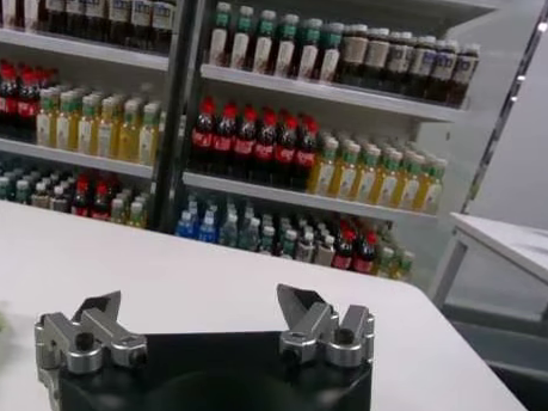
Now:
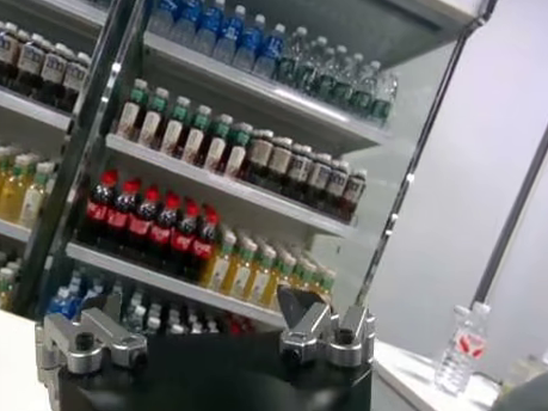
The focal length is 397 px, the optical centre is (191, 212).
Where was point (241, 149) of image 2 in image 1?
[335, 52]
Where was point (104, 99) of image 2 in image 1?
[194, 33]
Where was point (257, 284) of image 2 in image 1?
[363, 184]
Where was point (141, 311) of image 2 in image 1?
[256, 222]
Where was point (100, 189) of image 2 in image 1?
[203, 119]
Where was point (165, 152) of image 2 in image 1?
[258, 71]
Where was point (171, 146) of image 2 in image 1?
[263, 64]
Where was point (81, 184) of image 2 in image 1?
[188, 118]
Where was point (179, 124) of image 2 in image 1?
[268, 40]
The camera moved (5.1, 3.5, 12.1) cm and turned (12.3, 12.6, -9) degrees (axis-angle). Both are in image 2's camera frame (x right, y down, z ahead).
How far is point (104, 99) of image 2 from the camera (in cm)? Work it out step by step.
Same point in image 1: (194, 33)
Lens distortion: small
Without the rotation = (194, 33) rotated by (-12.3, -12.6, 9) degrees = (129, 122)
Parallax in x = 129 - 104 = 25 px
Pixels from centre = 129 - 191 = -62 px
Depth = (focal length * move right - pixels from centre * move ahead) / parallax = (397 * 5.1 - (-62) * 12.1) / 25 = (2024.7 - (-750.2)) / 25 = 2774.9 / 25 = 111.0 cm
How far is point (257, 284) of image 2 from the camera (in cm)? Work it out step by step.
Same point in image 1: (363, 184)
Lens distortion: small
Without the rotation = (363, 184) rotated by (-12.3, -12.6, 9) degrees = (264, 288)
Parallax in x = 264 - 257 = 7 px, too small to triangulate
Estimated depth ≈ 130.2 cm
